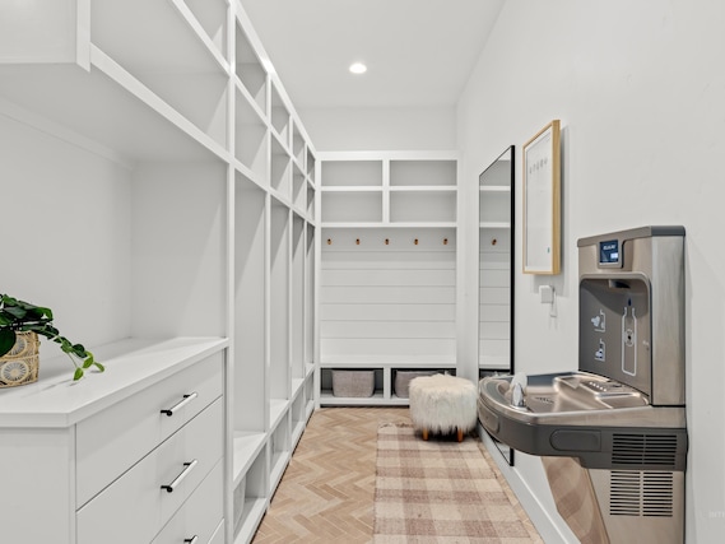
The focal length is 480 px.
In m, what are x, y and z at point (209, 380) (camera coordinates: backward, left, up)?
(-1.79, 0.57, -0.40)

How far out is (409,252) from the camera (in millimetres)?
4804

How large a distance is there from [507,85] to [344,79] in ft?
5.56

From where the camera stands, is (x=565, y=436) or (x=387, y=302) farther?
(x=387, y=302)

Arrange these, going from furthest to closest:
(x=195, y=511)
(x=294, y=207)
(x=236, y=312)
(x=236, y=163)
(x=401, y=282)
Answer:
1. (x=401, y=282)
2. (x=294, y=207)
3. (x=236, y=312)
4. (x=236, y=163)
5. (x=195, y=511)

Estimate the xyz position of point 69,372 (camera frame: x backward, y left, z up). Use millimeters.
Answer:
(-1346, 817, -281)

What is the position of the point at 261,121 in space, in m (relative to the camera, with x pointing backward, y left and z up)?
(-2.45, 0.51, 0.77)

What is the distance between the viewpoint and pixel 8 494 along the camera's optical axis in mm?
985

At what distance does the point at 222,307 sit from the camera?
1927mm

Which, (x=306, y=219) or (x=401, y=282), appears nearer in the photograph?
(x=306, y=219)

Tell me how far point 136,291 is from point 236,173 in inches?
25.1

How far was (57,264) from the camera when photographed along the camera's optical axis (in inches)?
62.5

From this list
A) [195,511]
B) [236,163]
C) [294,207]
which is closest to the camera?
[195,511]

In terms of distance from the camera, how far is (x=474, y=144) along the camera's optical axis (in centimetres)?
397

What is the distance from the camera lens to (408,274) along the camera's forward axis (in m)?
4.80

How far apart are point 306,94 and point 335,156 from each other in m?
0.64

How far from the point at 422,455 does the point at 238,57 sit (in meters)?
2.75

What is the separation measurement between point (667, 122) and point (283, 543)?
2.31 metres

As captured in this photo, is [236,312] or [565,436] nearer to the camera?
[565,436]

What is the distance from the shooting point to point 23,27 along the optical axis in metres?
0.98

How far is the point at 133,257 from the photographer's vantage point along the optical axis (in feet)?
6.49

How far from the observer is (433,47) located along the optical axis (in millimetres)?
3587

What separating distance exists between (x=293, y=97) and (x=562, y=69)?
9.92 ft
